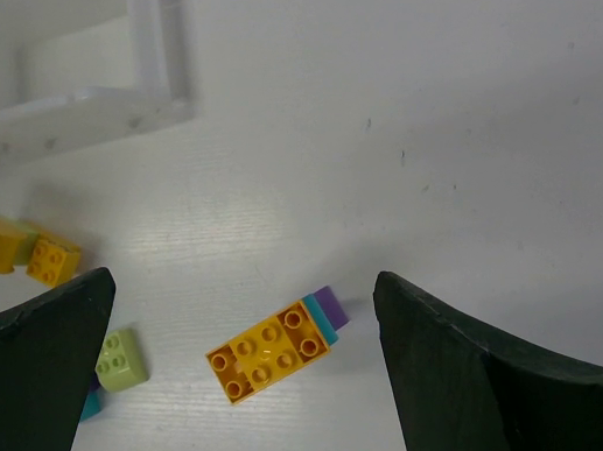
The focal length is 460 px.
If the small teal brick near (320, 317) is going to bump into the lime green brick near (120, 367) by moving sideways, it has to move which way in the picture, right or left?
left
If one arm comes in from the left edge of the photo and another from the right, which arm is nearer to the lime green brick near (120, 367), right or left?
left
